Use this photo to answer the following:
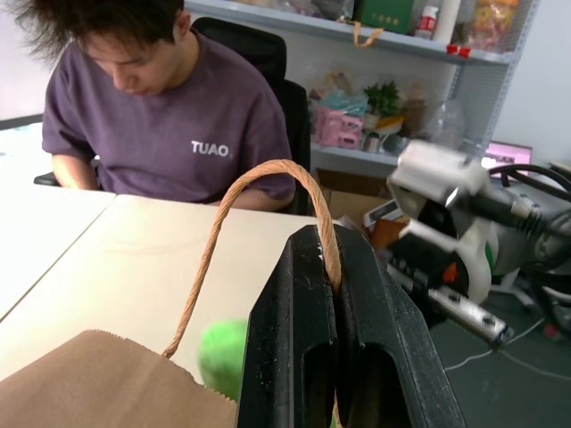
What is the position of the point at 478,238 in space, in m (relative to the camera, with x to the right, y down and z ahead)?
(0.118, 0.015, 0.213)

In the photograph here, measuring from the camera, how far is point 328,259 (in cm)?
7.2

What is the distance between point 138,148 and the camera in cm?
74.9

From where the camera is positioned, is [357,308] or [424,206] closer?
[357,308]

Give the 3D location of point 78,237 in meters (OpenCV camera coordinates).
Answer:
(-0.274, 0.031, 0.464)

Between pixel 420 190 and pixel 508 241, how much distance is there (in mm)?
96

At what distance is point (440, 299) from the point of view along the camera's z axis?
0.19m

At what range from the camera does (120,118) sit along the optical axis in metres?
0.73

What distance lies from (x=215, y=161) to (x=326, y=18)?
0.96 m

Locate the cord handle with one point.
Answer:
(258, 169)

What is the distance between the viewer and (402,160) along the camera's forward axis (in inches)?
7.84

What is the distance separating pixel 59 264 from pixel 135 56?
13.18 inches

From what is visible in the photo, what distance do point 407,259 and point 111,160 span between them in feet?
2.47

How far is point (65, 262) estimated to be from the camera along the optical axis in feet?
1.35

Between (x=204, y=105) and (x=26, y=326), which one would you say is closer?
(x=26, y=326)

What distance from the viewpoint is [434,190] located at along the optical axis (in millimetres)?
187

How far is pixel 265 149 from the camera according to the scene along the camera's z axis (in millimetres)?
756

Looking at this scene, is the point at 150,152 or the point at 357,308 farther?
the point at 150,152
